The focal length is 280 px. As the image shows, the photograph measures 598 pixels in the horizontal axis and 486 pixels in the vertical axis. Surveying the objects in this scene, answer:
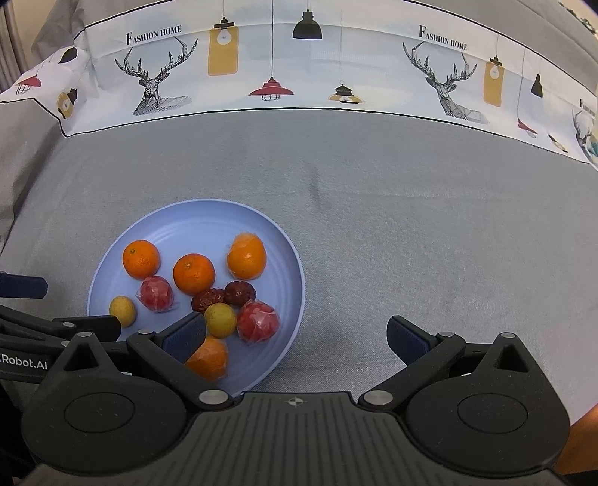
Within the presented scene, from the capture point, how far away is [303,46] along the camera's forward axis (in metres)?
0.451

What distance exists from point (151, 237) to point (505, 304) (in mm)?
383

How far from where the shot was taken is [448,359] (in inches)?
2.77

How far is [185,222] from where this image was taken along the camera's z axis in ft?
0.905

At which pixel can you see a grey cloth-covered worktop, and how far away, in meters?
[411,224], 0.292 meters

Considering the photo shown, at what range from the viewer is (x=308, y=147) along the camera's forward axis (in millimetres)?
368

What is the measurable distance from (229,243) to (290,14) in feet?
1.594

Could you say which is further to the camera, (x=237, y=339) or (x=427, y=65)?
(x=427, y=65)

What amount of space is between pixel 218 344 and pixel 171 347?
102 millimetres

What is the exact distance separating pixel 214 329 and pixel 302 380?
78 mm

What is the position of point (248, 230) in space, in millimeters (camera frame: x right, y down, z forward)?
(-46, -18, 272)

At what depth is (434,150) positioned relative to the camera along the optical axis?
0.381m

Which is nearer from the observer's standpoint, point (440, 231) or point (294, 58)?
point (440, 231)

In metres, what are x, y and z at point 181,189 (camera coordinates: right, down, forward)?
(-0.142, -0.074, 0.322)

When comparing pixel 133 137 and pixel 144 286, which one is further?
pixel 133 137

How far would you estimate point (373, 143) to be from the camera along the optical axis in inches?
14.98

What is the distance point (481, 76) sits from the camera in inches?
18.06

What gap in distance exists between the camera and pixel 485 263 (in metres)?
0.263
